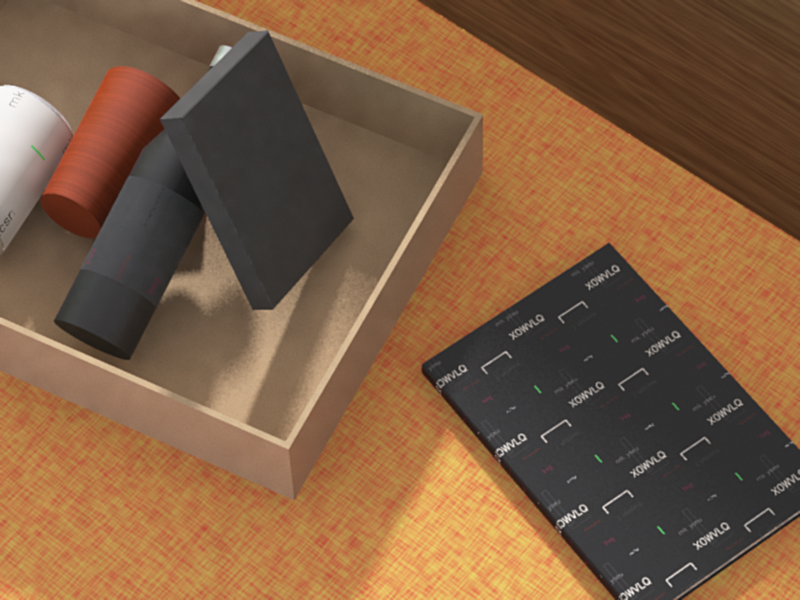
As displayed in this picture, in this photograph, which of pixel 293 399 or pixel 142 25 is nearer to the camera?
pixel 293 399

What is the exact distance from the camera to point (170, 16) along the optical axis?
2095 millimetres

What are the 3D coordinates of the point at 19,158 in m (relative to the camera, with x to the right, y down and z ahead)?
(-0.271, -0.101, 2.009)

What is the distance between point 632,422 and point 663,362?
53mm

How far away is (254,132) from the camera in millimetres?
1957

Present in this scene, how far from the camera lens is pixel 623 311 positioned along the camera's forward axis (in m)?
2.00

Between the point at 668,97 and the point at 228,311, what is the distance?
0.57 metres

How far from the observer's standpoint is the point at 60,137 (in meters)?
2.04

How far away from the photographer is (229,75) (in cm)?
193.7

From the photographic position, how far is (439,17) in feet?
7.05

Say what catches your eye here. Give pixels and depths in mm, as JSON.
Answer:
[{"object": "bottle", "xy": [134, 252], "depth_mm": 1957}]

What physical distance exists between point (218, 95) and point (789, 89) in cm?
57.5

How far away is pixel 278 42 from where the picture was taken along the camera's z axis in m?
2.05

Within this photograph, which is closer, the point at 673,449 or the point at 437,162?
the point at 673,449

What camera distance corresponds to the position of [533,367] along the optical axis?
197.8 cm

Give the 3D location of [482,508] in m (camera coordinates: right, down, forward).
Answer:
(0.057, 0.143, 1.935)

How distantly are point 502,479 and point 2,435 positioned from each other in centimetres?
35.1

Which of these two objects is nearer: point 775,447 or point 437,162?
point 775,447
